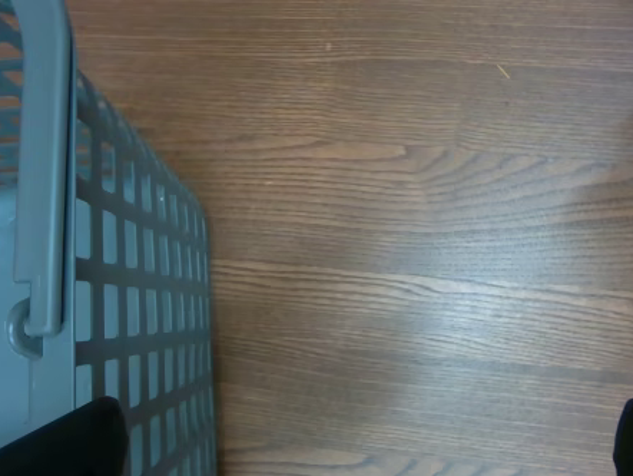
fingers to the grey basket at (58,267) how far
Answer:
13.3 cm
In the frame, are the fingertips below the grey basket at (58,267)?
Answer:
yes
